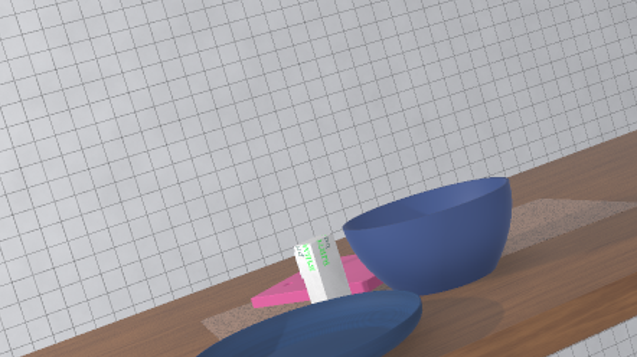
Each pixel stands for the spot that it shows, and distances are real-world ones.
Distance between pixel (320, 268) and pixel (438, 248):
4.8 in
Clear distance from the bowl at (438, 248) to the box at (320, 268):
0.5 in
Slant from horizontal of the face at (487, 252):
58 degrees
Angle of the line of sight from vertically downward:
85 degrees
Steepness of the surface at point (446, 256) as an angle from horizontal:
64 degrees
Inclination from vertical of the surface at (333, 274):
0 degrees
